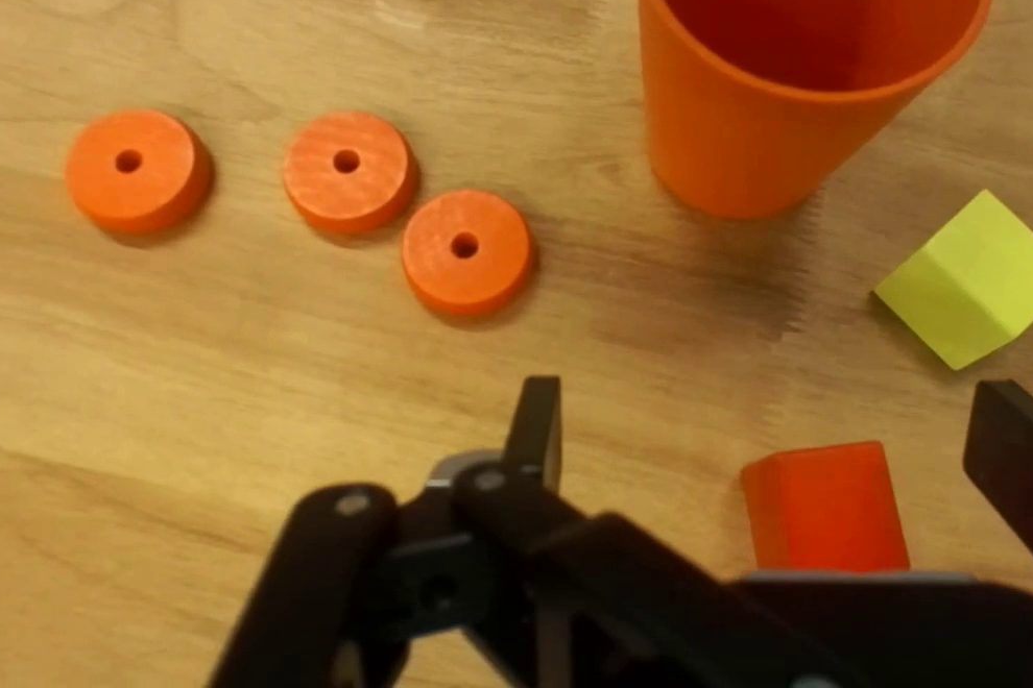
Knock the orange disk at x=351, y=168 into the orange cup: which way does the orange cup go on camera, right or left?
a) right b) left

a

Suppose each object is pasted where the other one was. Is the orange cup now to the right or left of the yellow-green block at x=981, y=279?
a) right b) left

a

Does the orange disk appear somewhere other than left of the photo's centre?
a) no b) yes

a

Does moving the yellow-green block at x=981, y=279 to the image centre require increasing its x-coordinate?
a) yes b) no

b

